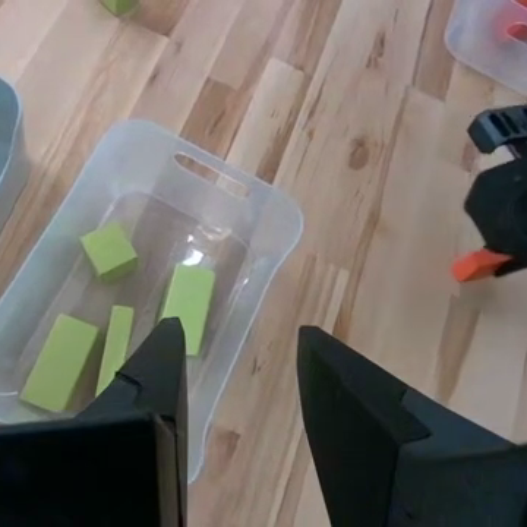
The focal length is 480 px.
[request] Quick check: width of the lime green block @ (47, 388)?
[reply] ~2.9 cm
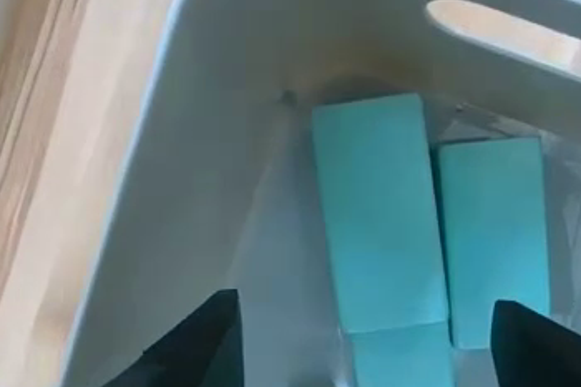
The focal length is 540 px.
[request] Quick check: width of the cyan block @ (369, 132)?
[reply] ~2.9 cm
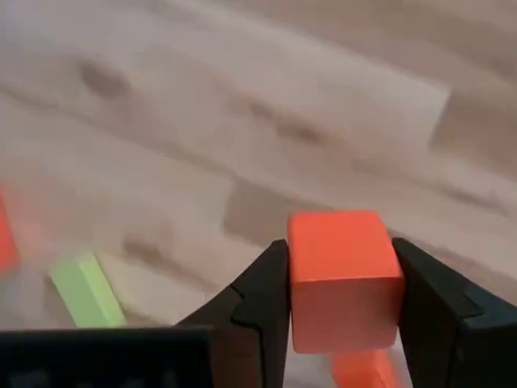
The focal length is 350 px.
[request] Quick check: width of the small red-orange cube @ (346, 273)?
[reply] ~2.7 cm
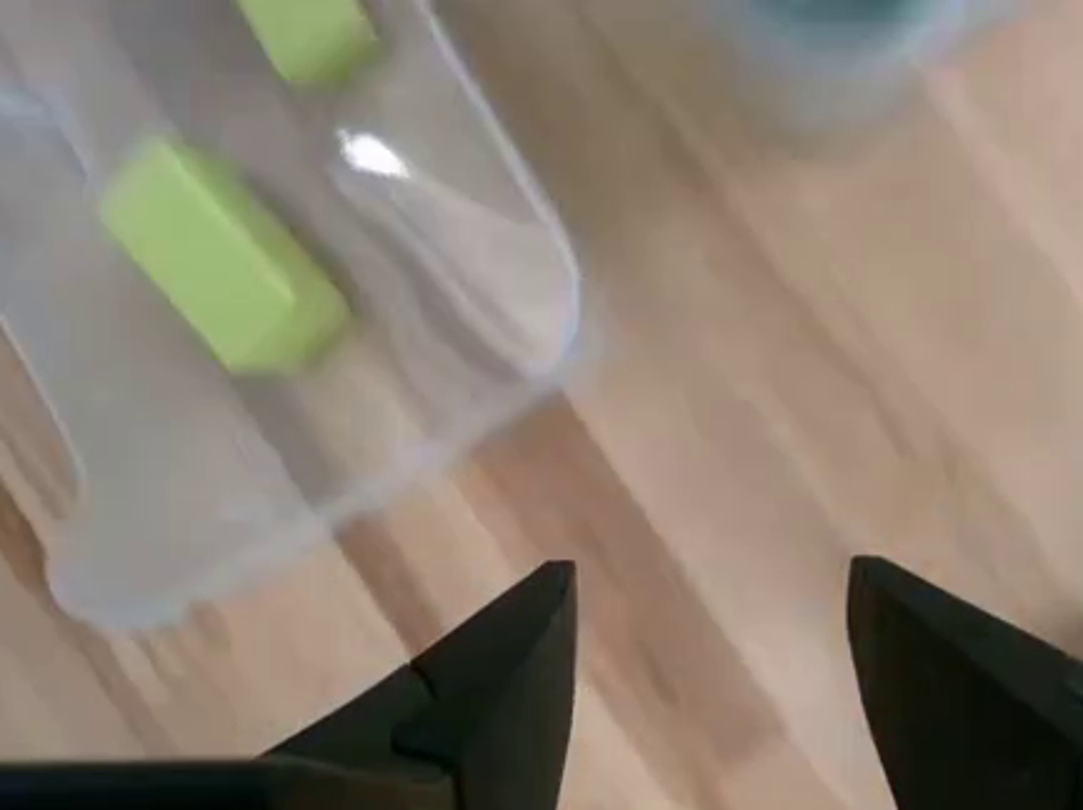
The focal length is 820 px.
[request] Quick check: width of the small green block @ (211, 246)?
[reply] ~3.9 cm
